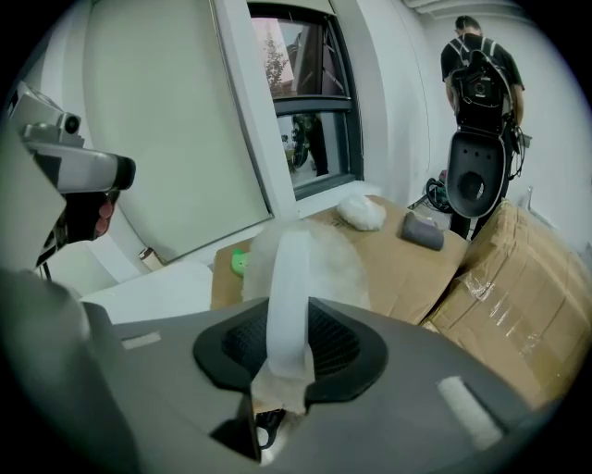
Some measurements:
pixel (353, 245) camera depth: 38.7 cm
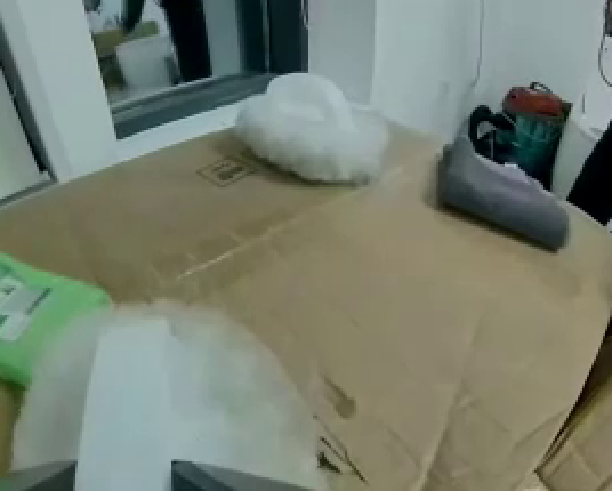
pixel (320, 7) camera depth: 98.0 cm
